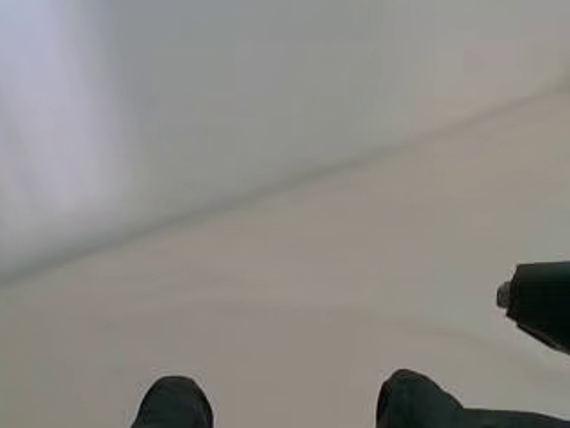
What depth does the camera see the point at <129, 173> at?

Approx. 97.2 centimetres

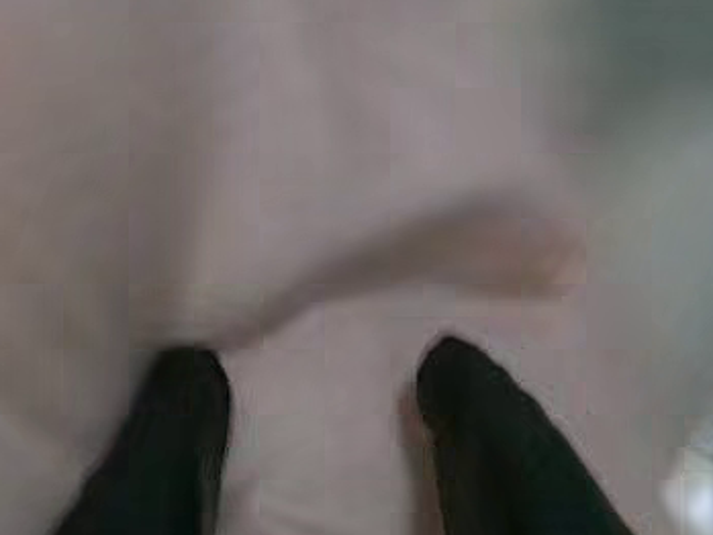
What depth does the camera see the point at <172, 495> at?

Approx. 7.2 centimetres

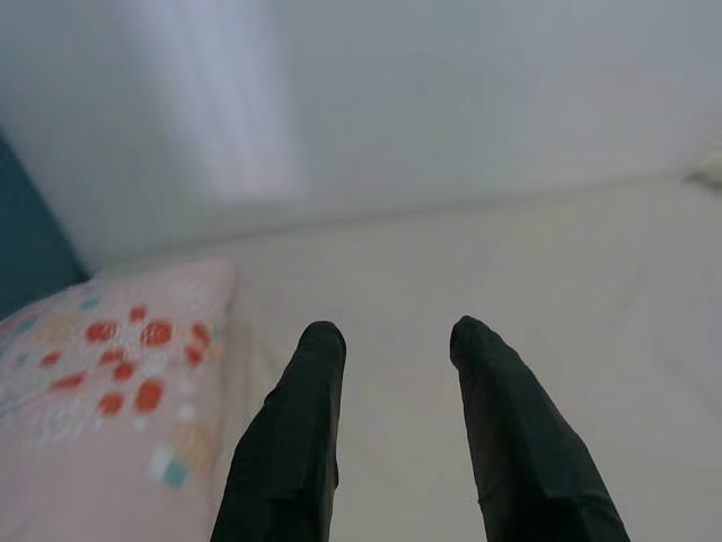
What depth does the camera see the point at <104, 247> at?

Approx. 93.0 centimetres

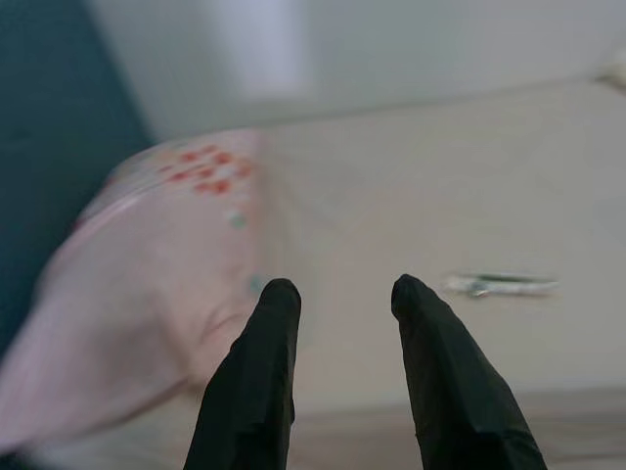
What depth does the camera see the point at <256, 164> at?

Approx. 87.4 centimetres

